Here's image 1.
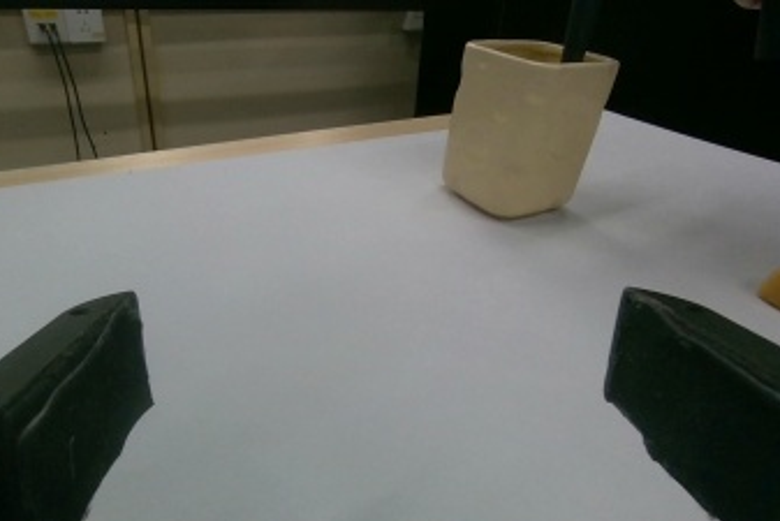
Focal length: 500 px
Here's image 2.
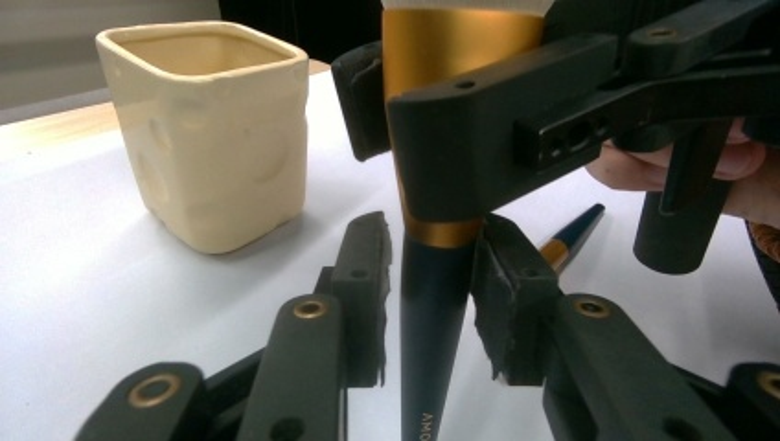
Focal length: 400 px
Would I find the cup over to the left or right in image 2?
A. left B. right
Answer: A
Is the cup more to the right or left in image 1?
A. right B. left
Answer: A
